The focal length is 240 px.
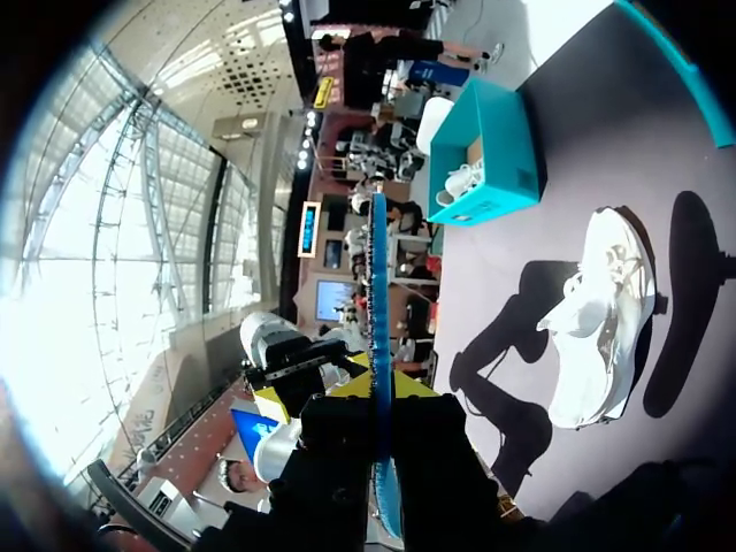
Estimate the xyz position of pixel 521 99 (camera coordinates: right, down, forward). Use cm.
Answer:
(33.3, -44.5, 39.0)

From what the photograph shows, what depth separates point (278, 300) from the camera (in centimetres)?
690.6

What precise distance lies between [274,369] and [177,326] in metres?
5.213

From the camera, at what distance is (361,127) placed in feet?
17.790

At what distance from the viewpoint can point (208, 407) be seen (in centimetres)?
325.9

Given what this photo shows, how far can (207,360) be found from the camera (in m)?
4.147

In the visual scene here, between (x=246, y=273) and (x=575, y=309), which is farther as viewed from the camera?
(x=246, y=273)

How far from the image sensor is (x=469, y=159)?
720 millimetres

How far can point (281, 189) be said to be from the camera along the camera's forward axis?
6.211 meters

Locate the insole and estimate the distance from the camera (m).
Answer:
[378, 277], 0.085 m

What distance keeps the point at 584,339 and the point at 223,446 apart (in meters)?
3.775

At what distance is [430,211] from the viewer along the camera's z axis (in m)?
0.739

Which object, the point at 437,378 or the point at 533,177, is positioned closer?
the point at 533,177

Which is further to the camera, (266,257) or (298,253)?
(298,253)

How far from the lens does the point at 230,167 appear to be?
479.4 cm

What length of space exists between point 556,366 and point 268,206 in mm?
6787

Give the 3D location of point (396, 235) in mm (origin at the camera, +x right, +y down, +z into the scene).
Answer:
(135, -545, 2748)

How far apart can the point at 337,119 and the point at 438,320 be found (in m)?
6.592
